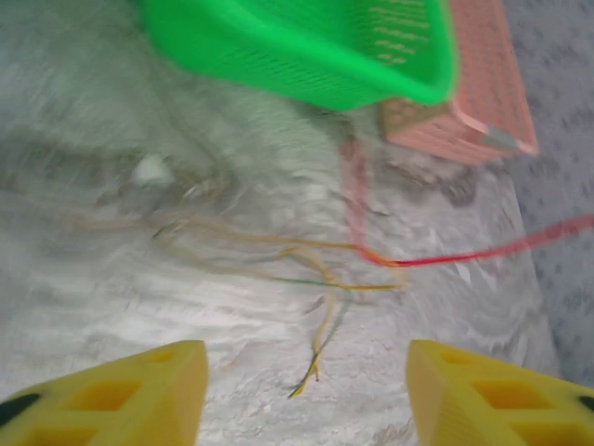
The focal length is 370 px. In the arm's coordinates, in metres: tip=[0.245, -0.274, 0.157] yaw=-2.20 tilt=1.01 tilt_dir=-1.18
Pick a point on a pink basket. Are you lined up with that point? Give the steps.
Pink basket: pixel (484, 135)
Where the gripper would land if lowered straight down: (141, 359)
Offset right in the image ≈ 0.265 m
Offset up in the image ≈ 0.207 m
Image right, in the arm's axes = (cos(yaw), sin(yaw)) = (cos(-2.20), sin(-2.20)) = (-0.589, -0.808)
Image up, in the arm's axes = (-sin(yaw), cos(yaw)) = (0.808, -0.589)
Move = offset right * image right + offset up * image up = 0.265 * (-0.589, -0.808) + 0.207 * (0.808, -0.589) = (0.011, -0.336) m
Goal = tip + move = (0.245, -0.274) + (0.011, -0.336) = (0.256, -0.610) m
Length of the move = sqrt(0.011^2 + (-0.336)^2) = 0.336 m
Lined up (within 0.02 m)? 0.336 >= 0.02, so no
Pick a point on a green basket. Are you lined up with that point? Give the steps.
Green basket: pixel (335, 55)
Where the gripper would land if lowered straight down: (141, 359)
Offset right in the image ≈ 0.048 m
Offset up in the image ≈ 0.157 m
Image right, in the arm's axes = (cos(yaw), sin(yaw)) = (cos(-2.20), sin(-2.20)) = (-0.589, -0.808)
Image up, in the arm's axes = (-sin(yaw), cos(yaw)) = (0.808, -0.589)
Move = offset right * image right + offset up * image up = 0.048 * (-0.589, -0.808) + 0.157 * (0.808, -0.589) = (0.099, -0.131) m
Goal = tip + move = (0.245, -0.274) + (0.099, -0.131) = (0.344, -0.405) m
Length of the move = sqrt(0.099^2 + (-0.131)^2) = 0.164 m
Lined up (within 0.02 m)? 0.164 >= 0.02, so no
